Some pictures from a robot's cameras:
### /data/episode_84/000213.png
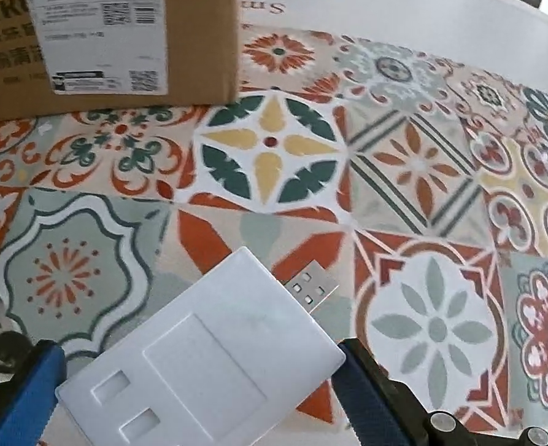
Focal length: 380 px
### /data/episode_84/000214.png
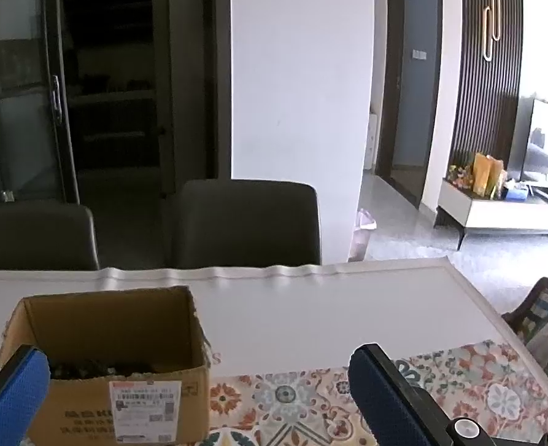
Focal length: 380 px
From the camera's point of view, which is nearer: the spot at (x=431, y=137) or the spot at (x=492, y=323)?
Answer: the spot at (x=492, y=323)
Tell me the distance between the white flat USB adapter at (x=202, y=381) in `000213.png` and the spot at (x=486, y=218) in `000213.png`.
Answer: around 0.191 m
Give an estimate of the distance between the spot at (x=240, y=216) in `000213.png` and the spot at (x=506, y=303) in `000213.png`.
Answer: around 0.155 m
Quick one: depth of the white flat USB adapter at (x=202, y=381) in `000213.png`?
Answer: around 0.097 m
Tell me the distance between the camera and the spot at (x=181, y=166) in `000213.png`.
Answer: around 0.204 m
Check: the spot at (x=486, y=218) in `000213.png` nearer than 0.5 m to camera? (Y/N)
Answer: Y
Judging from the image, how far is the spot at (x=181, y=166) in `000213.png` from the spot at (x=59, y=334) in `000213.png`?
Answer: around 0.110 m
